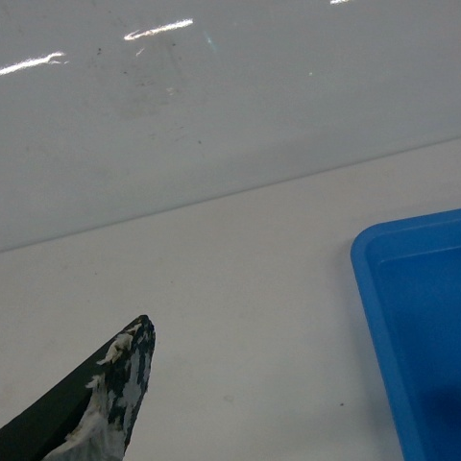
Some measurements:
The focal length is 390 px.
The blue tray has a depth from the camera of 36.1 centimetres.
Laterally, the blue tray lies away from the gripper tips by 12.6 centimetres to the right.
